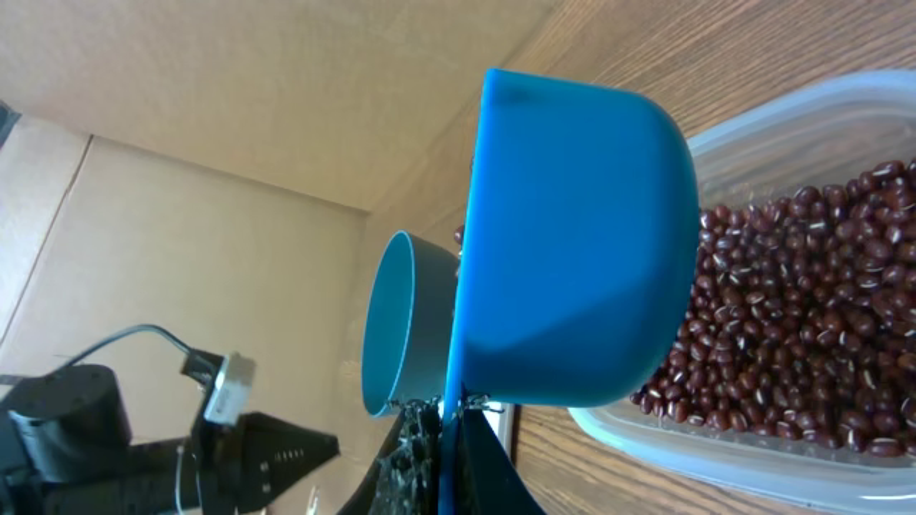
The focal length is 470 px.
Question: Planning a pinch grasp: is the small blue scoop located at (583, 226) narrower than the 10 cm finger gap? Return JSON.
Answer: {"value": true}

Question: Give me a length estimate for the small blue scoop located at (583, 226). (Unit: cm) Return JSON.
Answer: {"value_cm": 7.0}

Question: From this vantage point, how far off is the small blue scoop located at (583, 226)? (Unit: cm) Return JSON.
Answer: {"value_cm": 9.3}

